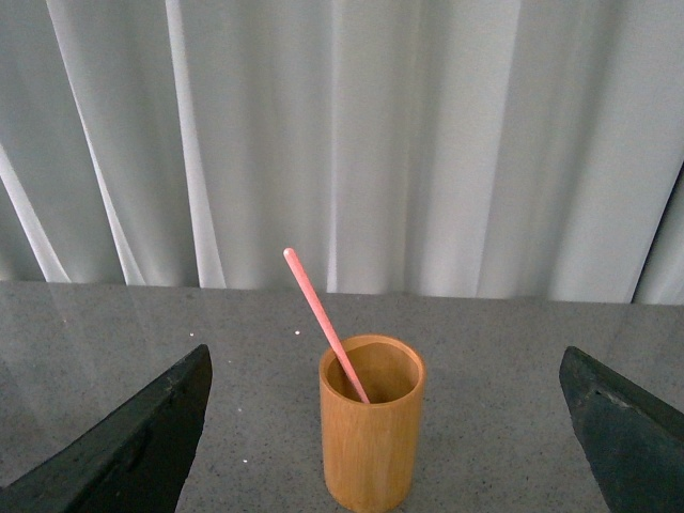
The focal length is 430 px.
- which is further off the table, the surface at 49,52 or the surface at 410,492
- The surface at 49,52 is higher.
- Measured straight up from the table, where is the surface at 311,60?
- Its height is 324 mm.
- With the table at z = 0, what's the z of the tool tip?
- The tips are 294 mm up.
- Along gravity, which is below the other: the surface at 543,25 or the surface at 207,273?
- It's the surface at 207,273.
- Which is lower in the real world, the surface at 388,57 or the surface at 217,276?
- It's the surface at 217,276.
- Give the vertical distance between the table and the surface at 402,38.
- It's 346 mm up.
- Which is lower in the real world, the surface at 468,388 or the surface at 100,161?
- It's the surface at 468,388.
